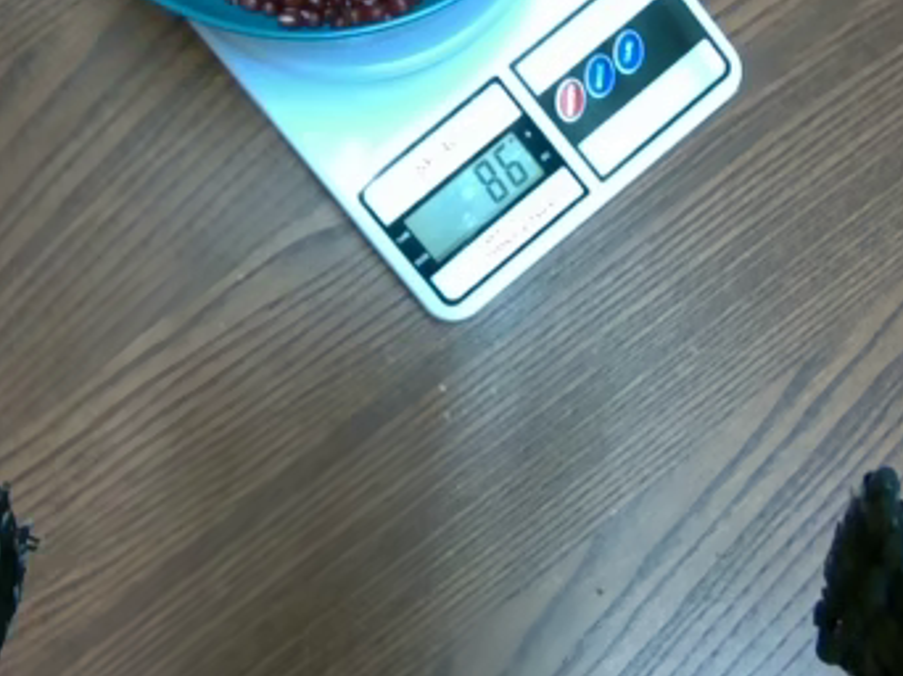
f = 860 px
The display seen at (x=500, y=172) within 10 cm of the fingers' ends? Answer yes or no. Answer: no
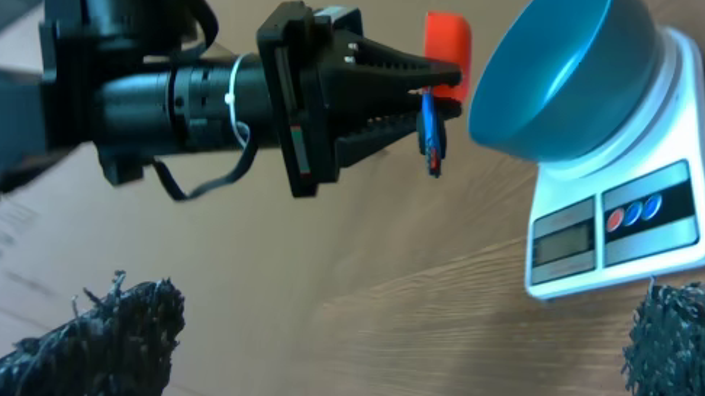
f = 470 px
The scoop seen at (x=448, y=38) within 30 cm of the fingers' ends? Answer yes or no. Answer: yes
